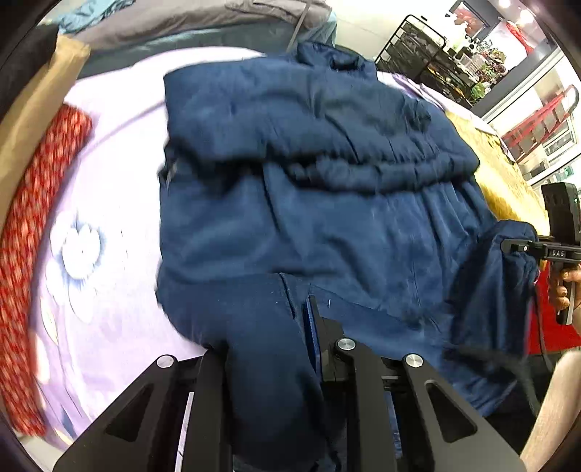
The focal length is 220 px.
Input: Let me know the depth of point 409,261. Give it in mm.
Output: 231 millimeters
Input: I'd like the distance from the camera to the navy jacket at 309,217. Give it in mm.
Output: 209 millimeters
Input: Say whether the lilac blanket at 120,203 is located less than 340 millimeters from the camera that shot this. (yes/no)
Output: yes
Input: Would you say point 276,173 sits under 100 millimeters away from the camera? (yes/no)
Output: no
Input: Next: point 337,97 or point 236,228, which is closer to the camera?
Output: point 236,228
